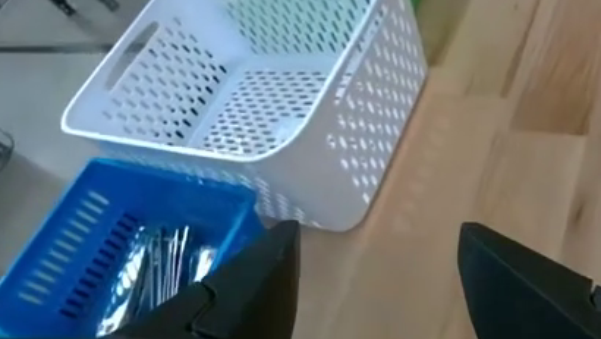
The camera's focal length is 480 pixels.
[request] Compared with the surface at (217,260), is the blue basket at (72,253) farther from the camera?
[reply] yes
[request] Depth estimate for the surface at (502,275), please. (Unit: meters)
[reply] about 0.080 m
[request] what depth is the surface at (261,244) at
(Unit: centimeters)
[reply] about 9.3 cm
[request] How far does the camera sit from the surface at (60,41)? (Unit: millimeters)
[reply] about 3337 mm
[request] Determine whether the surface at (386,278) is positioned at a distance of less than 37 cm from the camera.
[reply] yes
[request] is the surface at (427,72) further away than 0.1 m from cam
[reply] yes
